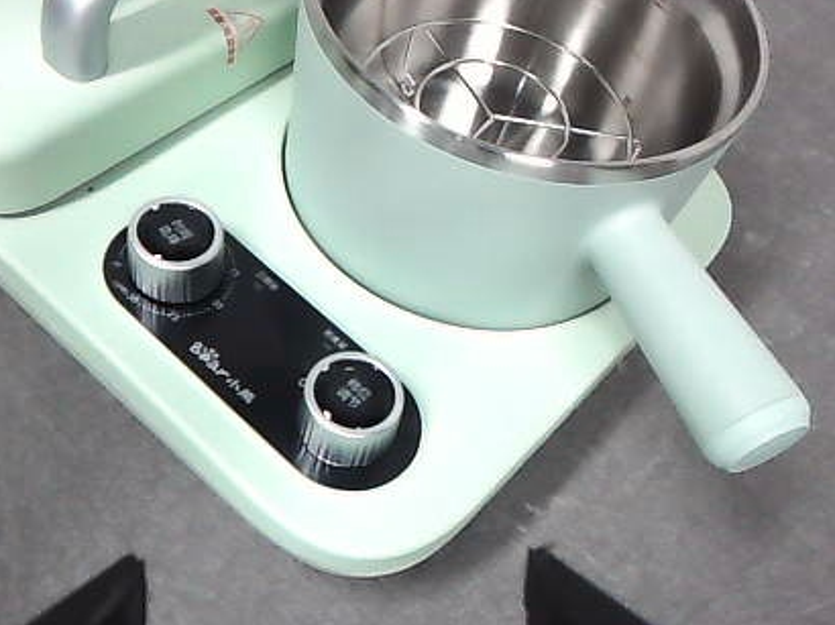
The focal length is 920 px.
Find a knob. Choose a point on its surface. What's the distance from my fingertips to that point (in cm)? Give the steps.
Where the fingertips would meet: at (341, 584), depth ≈ 12.3 cm
Knob: at (176, 235), depth ≈ 31.7 cm
Ahead = object depth - fingertip depth = 31.7 - 12.3 = 19.4 cm
Right of the fingertips ≈ -5.6 cm
Down from the fingertips ≈ -7.4 cm
Distance = √(ahead² + right² + down²) = √(19.4² + (-5.6)² + (-7.4)²) = 21.5 cm
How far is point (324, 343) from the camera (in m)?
0.325
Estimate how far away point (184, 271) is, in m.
0.312
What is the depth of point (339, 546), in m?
0.288
